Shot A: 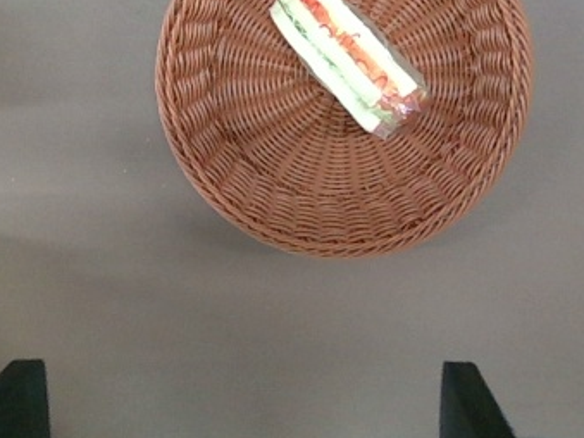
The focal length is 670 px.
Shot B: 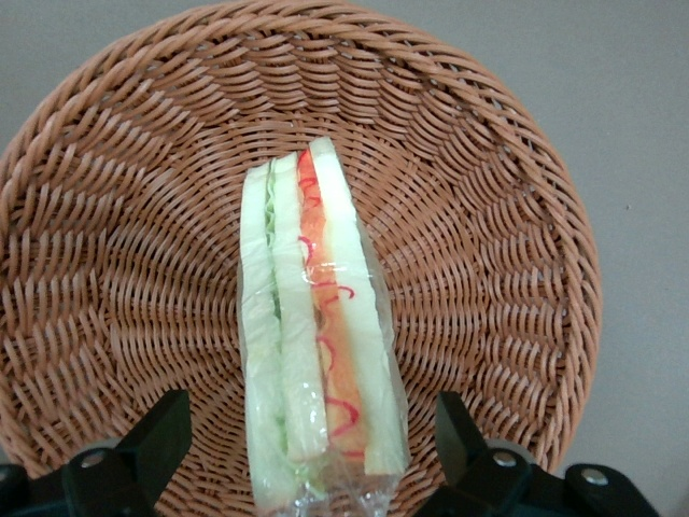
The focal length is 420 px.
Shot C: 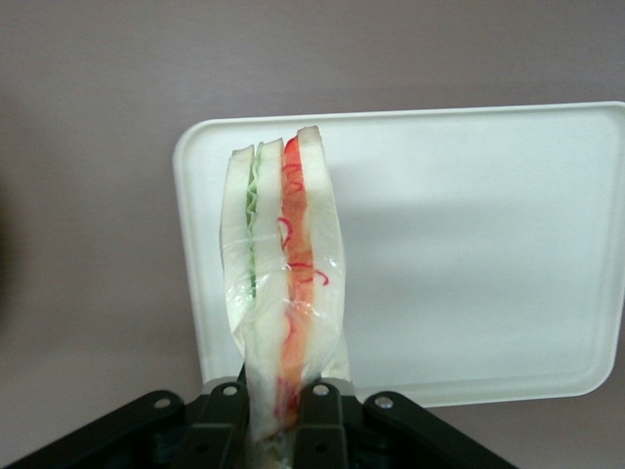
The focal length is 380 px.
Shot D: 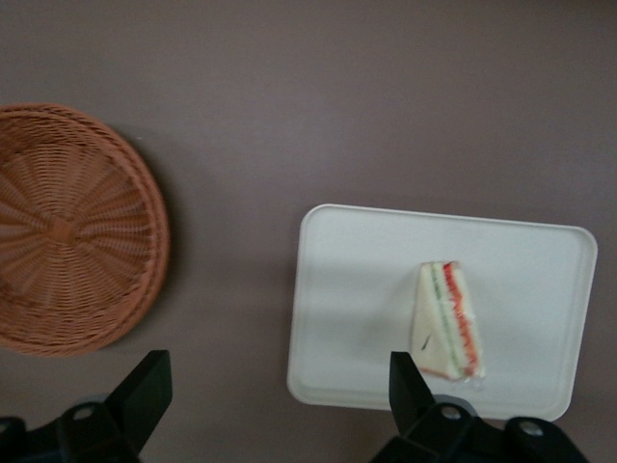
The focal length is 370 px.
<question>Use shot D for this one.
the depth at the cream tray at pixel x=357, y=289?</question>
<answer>about 486 mm</answer>
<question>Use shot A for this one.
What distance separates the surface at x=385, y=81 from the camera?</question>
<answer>about 447 mm</answer>
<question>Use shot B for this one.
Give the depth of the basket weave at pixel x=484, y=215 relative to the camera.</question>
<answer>about 222 mm</answer>
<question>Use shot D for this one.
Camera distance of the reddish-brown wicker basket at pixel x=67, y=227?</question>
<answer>about 467 mm</answer>
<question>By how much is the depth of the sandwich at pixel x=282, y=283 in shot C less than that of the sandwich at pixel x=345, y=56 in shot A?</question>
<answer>327 mm</answer>
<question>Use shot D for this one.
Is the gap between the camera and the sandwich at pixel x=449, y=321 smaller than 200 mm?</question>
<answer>no</answer>
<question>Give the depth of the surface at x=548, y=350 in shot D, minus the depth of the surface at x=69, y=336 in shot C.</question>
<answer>159 mm</answer>
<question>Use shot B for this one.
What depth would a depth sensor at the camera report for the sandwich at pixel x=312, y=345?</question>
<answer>about 138 mm</answer>
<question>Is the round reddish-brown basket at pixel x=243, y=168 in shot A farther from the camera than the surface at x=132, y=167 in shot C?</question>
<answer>yes</answer>
